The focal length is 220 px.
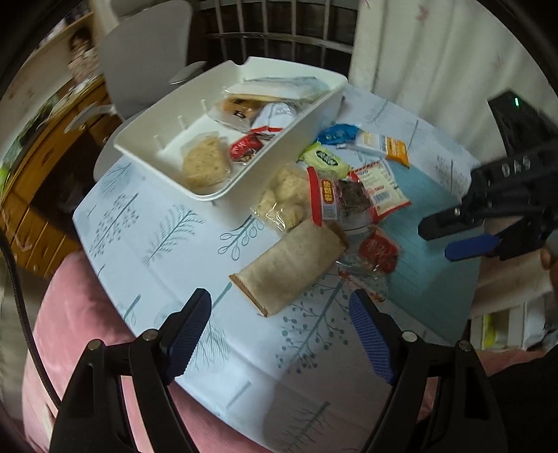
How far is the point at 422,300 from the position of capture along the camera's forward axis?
8.16 inches

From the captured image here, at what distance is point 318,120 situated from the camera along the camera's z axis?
0.267 meters

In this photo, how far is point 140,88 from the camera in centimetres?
60.9

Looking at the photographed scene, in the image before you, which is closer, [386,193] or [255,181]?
[255,181]

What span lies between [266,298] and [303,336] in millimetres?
56

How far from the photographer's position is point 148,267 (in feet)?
0.781

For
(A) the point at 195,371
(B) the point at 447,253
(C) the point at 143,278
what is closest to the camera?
(B) the point at 447,253

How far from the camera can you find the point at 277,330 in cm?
20.6

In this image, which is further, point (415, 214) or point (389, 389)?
point (415, 214)

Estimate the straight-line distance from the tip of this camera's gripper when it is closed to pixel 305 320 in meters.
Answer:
0.099

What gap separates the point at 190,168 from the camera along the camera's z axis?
0.845 ft

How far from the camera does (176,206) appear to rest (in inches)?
10.82

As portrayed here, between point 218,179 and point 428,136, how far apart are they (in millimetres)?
417

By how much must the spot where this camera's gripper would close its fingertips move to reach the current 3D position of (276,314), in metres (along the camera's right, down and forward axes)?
(-0.001, 0.046, 0.082)

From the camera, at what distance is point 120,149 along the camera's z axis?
8.49 inches

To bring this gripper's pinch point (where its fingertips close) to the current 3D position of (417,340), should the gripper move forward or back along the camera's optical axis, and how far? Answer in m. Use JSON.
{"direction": "back", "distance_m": 0.066}

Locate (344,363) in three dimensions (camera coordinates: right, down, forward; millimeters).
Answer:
(69, 132, 187)

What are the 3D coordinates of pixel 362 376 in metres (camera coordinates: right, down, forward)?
(0.089, 0.147, 0.179)

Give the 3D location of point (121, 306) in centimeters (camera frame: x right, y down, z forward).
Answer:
(-20.3, 9.2, 21.6)

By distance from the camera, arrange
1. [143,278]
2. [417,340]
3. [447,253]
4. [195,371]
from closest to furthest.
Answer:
[417,340] → [447,253] → [195,371] → [143,278]

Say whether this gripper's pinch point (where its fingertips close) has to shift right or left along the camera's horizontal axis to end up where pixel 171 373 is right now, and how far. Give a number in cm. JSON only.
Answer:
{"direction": "left", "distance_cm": 3.9}

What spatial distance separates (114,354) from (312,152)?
29.9 centimetres

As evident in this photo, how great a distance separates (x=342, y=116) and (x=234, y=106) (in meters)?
0.195

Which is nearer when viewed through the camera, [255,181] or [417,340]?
[417,340]

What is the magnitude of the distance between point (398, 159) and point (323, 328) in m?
0.271

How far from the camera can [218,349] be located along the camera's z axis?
0.650 ft

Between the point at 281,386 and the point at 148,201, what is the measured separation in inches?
11.92
